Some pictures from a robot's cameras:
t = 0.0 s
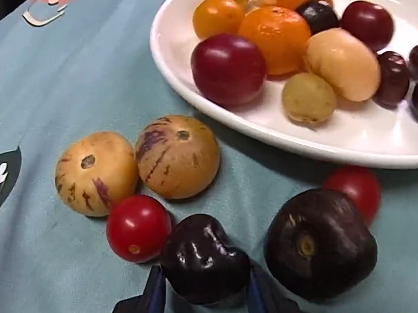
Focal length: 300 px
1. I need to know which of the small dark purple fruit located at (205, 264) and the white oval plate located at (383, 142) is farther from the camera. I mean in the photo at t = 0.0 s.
The white oval plate, it's more distant.
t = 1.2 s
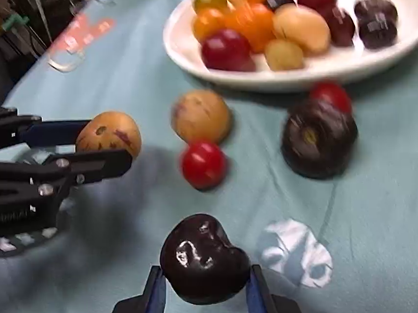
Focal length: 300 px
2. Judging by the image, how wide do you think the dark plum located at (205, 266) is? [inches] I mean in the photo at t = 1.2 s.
1.4 inches, roughly.
